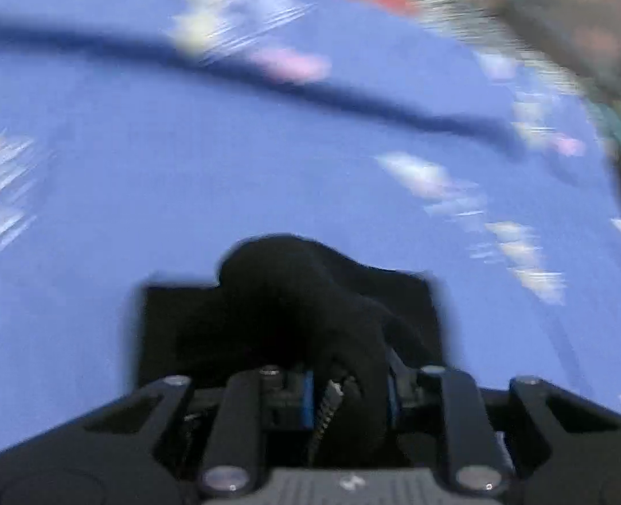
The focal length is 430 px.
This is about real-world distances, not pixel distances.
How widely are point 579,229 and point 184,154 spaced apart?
0.613 metres

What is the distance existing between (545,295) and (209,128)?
418mm

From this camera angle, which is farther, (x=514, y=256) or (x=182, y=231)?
(x=514, y=256)

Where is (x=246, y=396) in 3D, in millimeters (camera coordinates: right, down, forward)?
(-15, 31, 90)

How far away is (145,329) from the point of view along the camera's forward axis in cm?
22.8

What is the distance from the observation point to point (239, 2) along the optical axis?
0.467 meters

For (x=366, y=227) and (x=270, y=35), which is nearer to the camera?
(x=366, y=227)

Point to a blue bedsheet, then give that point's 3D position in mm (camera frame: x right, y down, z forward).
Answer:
[111, 177], at (-164, -61, 319)

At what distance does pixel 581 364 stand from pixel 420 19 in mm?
582

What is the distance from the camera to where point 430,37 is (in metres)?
0.612

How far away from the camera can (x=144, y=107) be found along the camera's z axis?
1.271 feet

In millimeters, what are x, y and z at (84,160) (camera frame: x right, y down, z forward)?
(-190, -75, 315)

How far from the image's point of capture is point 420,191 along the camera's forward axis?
1.577ft

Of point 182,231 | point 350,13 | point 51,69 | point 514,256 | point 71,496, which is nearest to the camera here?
point 71,496

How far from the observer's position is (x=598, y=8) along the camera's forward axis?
878 mm

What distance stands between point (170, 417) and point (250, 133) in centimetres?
38.8

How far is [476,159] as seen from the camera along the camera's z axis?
606 millimetres

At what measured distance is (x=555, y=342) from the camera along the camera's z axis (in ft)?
1.307
